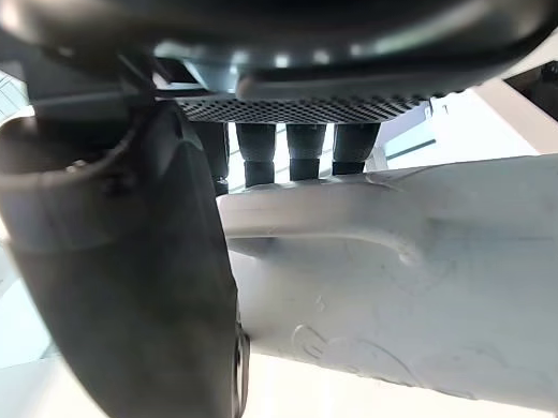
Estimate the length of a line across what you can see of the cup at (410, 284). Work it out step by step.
Real size ≈ 5.9 cm
Edges: (399, 170), (420, 387)
Apparent size = √((420 − 399)² + (387 − 170)²) = 218 px
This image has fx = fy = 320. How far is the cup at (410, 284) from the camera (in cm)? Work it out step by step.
Distance = focal length × real size ÷ apparent size = 320 × 5.9 ÷ 218 = 8.7 cm
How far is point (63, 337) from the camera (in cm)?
5.1
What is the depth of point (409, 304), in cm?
8.5
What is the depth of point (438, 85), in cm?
5.8
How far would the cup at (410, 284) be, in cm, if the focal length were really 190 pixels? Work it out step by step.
Distance = focal length × real size ÷ apparent size = 190 × 5.9 ÷ 218 = 5.1 cm
